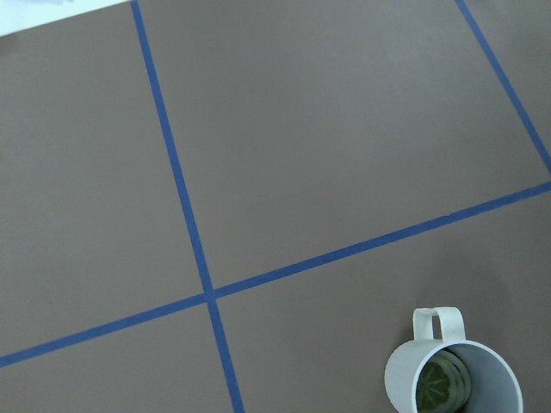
Looking through the camera, the spot at pixel (519, 336) is about 15.8 inches away.
The spot at pixel (227, 249) appears at a camera distance of 17.0 inches.
Looking through the camera, the spot at pixel (270, 334) is about 16.0 inches away.
The distance from the camera to the spot at pixel (455, 33) is 19.7 inches.
The range from the camera to the spot at pixel (165, 332) is 16.0 inches.
